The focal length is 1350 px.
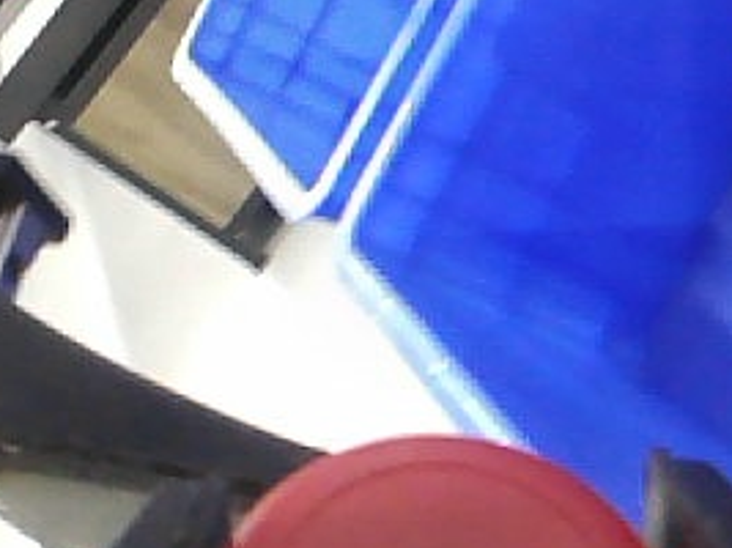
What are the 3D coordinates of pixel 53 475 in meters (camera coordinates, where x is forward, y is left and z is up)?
(0.161, 0.036, -0.023)

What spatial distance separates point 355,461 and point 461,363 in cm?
35.0

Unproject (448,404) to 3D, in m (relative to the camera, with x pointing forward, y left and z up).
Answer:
(0.447, -0.027, -0.043)

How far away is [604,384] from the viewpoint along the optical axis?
1.873 ft

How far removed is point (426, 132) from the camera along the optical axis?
0.56 m

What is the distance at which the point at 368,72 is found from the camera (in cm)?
99.6

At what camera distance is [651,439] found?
1.712 feet

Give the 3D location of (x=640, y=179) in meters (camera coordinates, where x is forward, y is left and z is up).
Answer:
(0.601, -0.123, 0.042)

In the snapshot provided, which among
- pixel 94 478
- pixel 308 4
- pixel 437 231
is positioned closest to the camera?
pixel 94 478

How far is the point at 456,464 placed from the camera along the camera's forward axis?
11.4 cm

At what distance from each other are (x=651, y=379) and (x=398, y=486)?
512mm

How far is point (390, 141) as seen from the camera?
1.847 ft

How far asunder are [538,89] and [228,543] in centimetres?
48.6

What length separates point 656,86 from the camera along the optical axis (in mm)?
587

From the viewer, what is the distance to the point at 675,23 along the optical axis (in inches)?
22.83

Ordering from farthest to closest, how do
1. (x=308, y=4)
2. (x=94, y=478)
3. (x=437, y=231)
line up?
(x=308, y=4) > (x=437, y=231) > (x=94, y=478)

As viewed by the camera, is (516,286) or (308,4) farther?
(308,4)

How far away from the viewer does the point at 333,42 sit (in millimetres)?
986

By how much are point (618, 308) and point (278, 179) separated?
18.3 centimetres

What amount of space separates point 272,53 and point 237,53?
0.03 m

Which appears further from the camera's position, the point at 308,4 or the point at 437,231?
the point at 308,4
